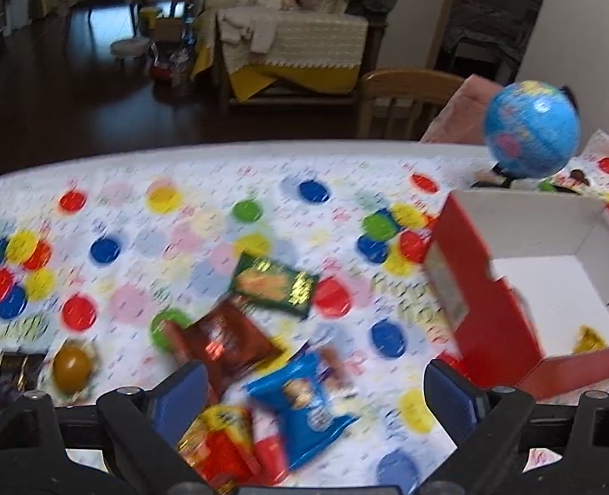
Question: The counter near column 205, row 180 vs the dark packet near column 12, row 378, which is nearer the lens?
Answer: The dark packet.

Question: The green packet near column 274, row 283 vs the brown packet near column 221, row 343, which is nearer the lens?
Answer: The brown packet.

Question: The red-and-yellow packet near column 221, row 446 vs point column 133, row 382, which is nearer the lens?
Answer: The red-and-yellow packet near column 221, row 446.

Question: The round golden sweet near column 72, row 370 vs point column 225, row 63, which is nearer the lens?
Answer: The round golden sweet near column 72, row 370.

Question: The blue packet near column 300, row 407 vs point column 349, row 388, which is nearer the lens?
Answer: The blue packet near column 300, row 407.

